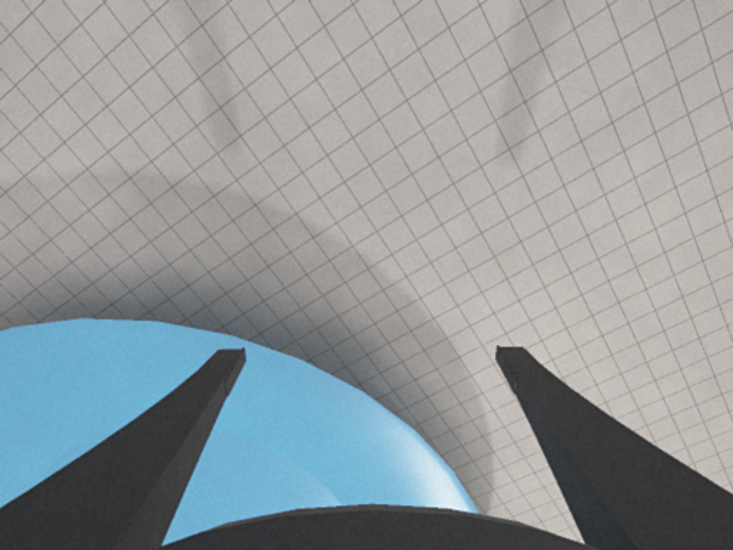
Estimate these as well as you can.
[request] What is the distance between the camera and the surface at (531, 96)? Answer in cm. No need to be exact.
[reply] 11 centimeters
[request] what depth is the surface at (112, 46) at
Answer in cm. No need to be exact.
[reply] 11 centimeters
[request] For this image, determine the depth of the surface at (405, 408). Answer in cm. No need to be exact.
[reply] 16 centimeters
